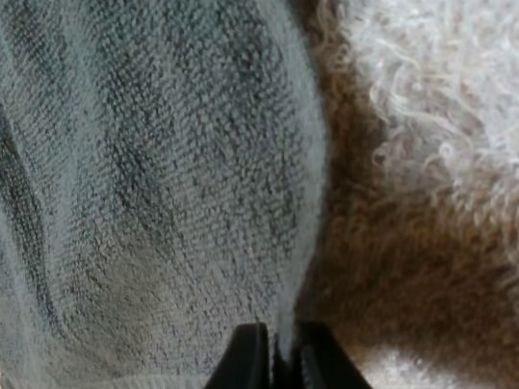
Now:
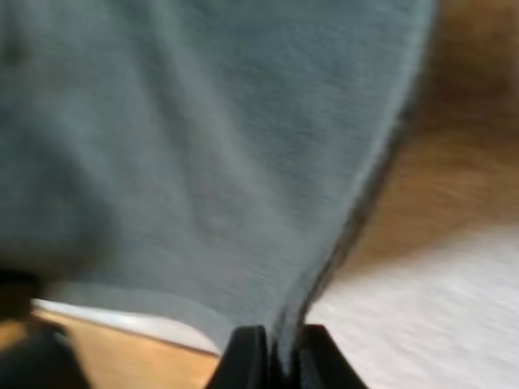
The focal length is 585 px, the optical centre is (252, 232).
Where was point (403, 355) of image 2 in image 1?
out of view
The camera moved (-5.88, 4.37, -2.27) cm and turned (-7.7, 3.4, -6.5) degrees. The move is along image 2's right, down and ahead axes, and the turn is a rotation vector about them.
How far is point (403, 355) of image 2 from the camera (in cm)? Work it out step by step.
Same point in image 1: out of view, so can't triangulate
Depth: about 22.7 cm
